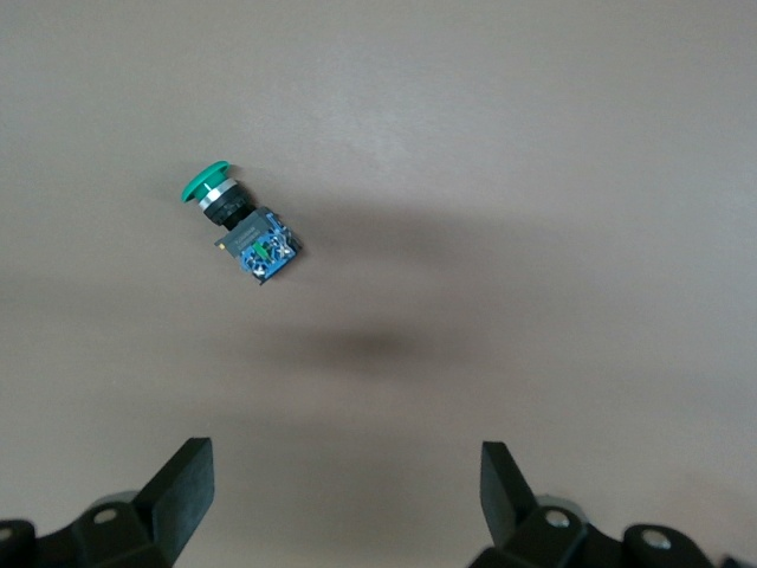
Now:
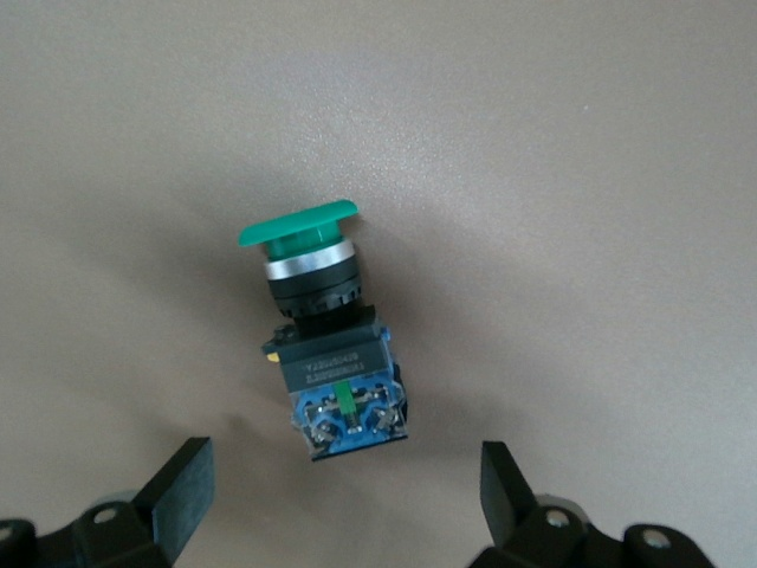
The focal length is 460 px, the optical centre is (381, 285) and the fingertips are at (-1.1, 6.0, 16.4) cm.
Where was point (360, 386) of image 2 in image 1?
[263, 241]
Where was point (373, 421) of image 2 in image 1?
[277, 255]
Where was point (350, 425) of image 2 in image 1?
[269, 261]
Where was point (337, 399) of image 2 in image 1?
[257, 252]
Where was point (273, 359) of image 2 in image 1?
[221, 247]
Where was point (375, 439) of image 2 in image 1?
[282, 263]
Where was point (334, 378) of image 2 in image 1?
[250, 242]
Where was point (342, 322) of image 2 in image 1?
[243, 216]
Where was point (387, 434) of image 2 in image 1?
[286, 258]
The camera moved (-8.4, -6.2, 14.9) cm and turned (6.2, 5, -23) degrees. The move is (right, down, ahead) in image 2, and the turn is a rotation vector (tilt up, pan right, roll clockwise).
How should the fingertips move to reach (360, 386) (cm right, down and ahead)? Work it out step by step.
Match in image 1: (263, 241)
Lens distortion: small
With the camera's turn undone = (263, 241) rotated by (-6.2, -5, 23) degrees = (239, 238)
Parallax in y = 238 - 386 = -148 px
Pixels from centre = 238 - 285 = -47 px
Depth = (focal length * move down - pixels from centre * move ahead) / parallax = (460 * (-6.2) - (-47) * 14.9) / (-148) = (-2852 - (-700.3)) / (-148) = -2151.7 / (-148) = 14.5 cm
Right of the camera = (x - centre x) * depth / focal length = (360 - 381) * 14.5 / 460 = -0.7 cm
Down from the camera = (y - centre y) * depth / focal length = (386 - 285) * 14.5 / 460 = 3.2 cm
Offset = (right, down, depth) - fingertips = (-0.7, 3.2, 14.5) - (-1.1, 6.0, 16.4) = (0.4, -2.8, -1.9) cm
Between the fingers? no
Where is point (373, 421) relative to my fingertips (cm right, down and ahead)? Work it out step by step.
Match in image 1: (277, 255)
Lens distortion: small
With the camera's turn undone = (277, 255) rotated by (-6.2, -5, 23) degrees = (246, 256)
Parallax in y = 256 - 421 = -165 px
Pixels from centre = 256 - 285 = -29 px
Depth = (focal length * move down - pixels from centre * move ahead) / parallax = (460 * (-6.2) - (-29) * 14.9) / (-165) = (-2852 - (-432.1)) / (-165) = -2419.9 / (-165) = 14.7 cm
Right of the camera = (x - centre x) * depth / focal length = (373 - 381) * 14.7 / 460 = -0.3 cm
Down from the camera = (y - centre y) * depth / focal length = (421 - 285) * 14.7 / 460 = 4.3 cm
Offset = (right, down, depth) - fingertips = (-0.3, 4.3, 14.7) - (-1.1, 6.0, 16.4) = (0.8, -1.7, -1.7) cm
Between the fingers? maybe
